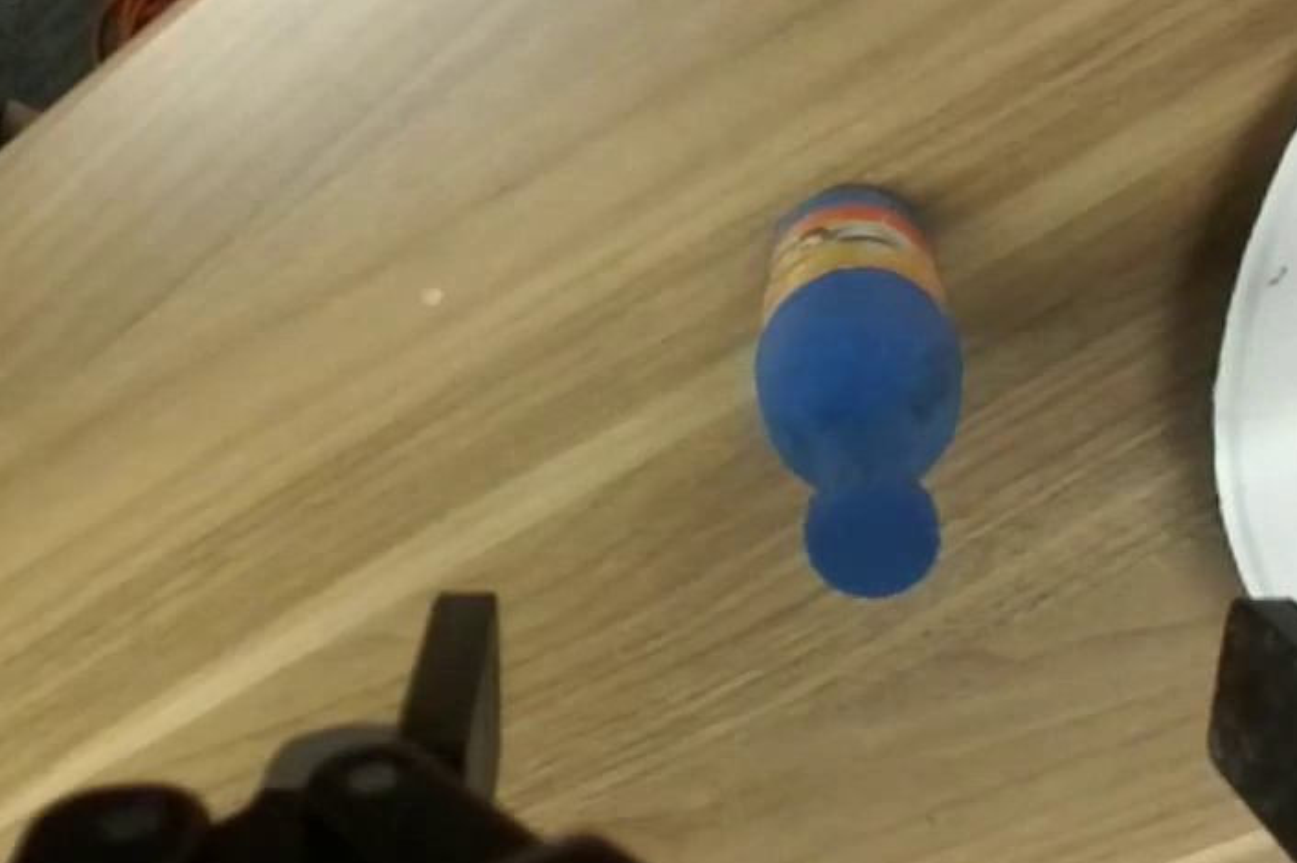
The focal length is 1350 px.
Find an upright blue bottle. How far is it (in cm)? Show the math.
Pixel: (858, 368)
Edges: (755, 392), (963, 392)
Span in pixels = 963 - 755 = 208 px
True span ~ 3.1 cm
Depth = focal length * true span / span in pixels = 1350 * 3.1 / 208 = 20.1 cm
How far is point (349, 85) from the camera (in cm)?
26.6
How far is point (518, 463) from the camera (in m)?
0.30
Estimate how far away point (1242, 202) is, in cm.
25.1
